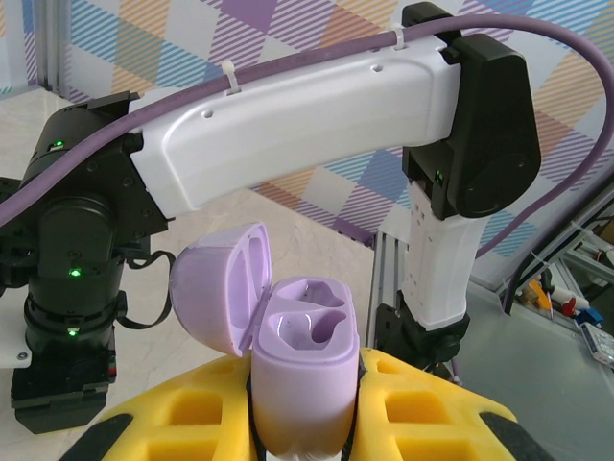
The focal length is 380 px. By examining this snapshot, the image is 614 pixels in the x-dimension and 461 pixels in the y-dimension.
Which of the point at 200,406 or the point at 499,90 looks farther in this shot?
the point at 499,90

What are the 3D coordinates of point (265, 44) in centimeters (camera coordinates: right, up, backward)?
(-6.3, 32.4, -64.9)

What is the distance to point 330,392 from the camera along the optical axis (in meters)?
0.063

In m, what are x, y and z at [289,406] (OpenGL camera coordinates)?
(-0.002, -0.029, -0.063)

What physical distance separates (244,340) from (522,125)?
0.217 m

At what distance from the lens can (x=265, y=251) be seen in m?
0.097

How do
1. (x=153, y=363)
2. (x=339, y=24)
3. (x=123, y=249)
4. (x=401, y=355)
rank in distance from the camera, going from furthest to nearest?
(x=339, y=24) → (x=401, y=355) → (x=153, y=363) → (x=123, y=249)

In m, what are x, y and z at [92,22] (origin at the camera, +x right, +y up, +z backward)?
(-0.387, 0.387, -0.689)

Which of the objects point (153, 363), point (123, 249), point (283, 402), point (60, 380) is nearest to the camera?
point (283, 402)

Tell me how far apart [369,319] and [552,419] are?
32.9 centimetres

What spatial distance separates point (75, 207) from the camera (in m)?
0.182

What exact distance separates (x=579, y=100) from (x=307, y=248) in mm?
498

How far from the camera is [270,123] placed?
0.199 meters

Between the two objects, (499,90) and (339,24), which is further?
(339,24)

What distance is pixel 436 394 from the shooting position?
6.7 cm

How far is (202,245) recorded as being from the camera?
0.075 meters

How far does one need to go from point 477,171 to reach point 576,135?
0.530 metres

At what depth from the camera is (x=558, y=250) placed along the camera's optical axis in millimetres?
712

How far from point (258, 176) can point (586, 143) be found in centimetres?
65.5

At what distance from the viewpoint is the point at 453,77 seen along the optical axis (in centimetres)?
20.1

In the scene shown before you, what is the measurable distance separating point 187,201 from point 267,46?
53.3 centimetres

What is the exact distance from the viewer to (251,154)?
0.684ft

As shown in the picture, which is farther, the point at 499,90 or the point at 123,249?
the point at 123,249
